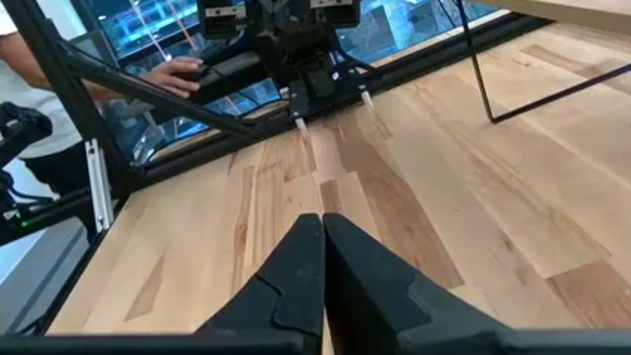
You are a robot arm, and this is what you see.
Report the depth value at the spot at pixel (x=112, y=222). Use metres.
0.695
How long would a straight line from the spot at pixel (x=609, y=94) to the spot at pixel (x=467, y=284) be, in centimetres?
27.6
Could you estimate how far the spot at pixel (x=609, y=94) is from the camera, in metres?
0.482
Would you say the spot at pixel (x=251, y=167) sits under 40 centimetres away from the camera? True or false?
false
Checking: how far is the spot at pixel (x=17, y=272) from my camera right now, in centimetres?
292.6
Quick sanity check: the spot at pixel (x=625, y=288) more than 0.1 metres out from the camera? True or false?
true
